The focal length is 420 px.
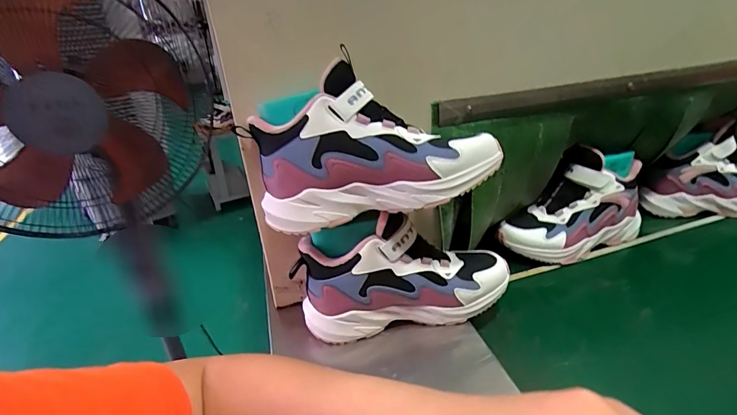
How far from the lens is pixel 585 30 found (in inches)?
21.70

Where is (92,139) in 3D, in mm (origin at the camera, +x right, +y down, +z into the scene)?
(-466, -114, 701)

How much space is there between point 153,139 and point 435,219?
56.7cm

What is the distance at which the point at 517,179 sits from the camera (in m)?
0.582

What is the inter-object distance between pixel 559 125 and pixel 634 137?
170 mm

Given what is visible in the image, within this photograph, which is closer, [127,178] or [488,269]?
[488,269]

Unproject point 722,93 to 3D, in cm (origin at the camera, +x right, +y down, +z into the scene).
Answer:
(51.3, -16.5, 60.1)

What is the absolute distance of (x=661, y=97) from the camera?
57.4 centimetres

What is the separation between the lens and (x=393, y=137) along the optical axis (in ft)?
1.332

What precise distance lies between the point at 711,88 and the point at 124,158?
93.3cm

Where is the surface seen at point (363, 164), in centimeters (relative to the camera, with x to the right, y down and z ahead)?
(-0.5, -4.2, 40.6)

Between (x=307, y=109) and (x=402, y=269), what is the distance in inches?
7.82

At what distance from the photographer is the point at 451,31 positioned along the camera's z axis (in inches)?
15.83

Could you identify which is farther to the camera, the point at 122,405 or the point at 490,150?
the point at 490,150

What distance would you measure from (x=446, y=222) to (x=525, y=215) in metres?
0.190

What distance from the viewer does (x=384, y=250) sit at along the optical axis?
1.480 feet

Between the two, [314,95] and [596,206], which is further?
[596,206]

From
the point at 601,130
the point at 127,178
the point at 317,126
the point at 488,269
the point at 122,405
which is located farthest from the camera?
the point at 127,178

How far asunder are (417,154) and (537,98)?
22.3 centimetres

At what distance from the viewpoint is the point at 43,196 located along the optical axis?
70.4cm

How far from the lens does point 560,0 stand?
480mm

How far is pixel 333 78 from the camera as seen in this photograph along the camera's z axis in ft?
1.329

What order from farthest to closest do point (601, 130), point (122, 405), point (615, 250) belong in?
point (615, 250), point (601, 130), point (122, 405)
